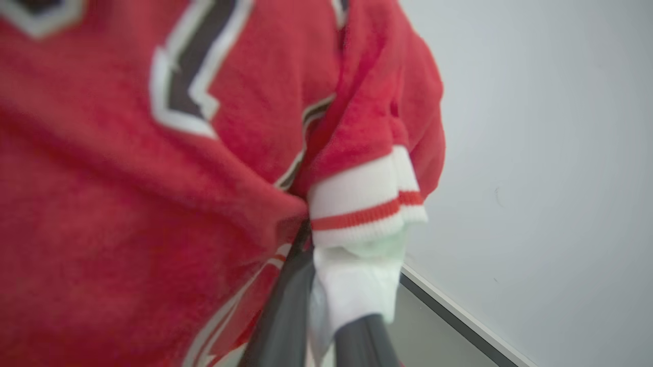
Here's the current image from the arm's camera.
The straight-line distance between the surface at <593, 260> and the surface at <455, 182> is 26.9 cm.
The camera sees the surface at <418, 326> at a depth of 61.5 cm.
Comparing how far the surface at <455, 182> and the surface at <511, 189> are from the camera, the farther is the surface at <455, 182>.
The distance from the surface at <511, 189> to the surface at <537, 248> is 12.2 cm.
